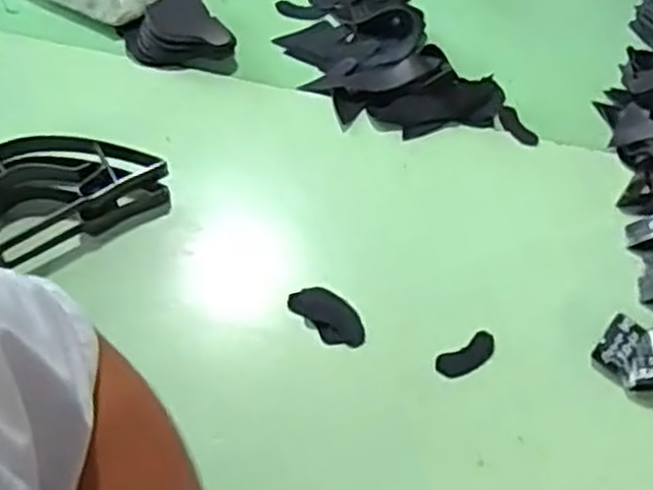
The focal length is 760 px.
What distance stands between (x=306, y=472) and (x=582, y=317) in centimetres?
34.8

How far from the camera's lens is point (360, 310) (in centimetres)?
83.9

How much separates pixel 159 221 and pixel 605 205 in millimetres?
536

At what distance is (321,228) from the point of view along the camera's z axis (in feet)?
2.916

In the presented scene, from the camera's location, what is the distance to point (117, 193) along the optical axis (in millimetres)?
840

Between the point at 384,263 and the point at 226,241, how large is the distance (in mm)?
182

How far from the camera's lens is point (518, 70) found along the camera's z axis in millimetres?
1040

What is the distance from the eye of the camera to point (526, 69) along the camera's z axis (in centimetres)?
104.0

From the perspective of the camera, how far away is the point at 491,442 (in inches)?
31.33

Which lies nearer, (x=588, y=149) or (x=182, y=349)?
(x=182, y=349)

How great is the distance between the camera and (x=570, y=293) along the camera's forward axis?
2.846 feet

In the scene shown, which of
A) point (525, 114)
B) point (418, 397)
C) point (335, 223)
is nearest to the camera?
point (418, 397)

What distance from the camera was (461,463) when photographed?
782mm

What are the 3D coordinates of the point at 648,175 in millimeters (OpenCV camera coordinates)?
(404, -88, 932)

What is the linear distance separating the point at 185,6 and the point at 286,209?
303mm

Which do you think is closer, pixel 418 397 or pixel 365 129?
pixel 418 397

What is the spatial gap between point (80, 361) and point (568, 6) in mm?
976

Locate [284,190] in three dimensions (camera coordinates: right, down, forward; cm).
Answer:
(-5.0, -6.6, 90.7)

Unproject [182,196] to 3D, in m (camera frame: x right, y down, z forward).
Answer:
(-0.165, -0.057, 0.883)

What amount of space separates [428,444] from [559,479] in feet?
0.447

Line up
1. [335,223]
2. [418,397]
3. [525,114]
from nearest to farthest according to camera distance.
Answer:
[418,397]
[335,223]
[525,114]

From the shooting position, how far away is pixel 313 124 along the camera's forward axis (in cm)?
96.1

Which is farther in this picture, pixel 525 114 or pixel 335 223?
pixel 525 114
